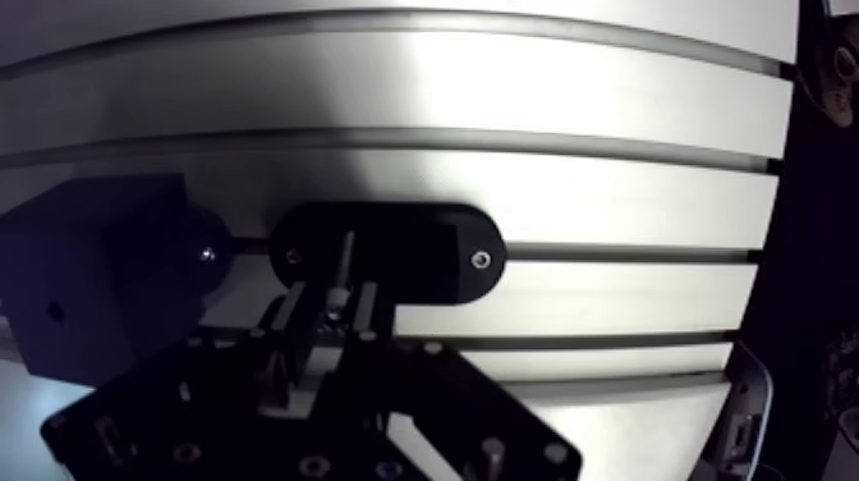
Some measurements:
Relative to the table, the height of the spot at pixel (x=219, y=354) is 9.7 centimeters.
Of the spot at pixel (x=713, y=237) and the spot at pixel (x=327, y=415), the spot at pixel (x=713, y=237) is lower.
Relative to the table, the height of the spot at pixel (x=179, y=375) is 10.7 centimeters.
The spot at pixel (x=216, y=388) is 11.4 centimeters above the table.
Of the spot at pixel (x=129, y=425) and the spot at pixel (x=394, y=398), the spot at pixel (x=394, y=398) is lower.
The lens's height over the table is 20.2 centimeters.
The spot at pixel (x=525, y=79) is 0.0 centimeters above the table.
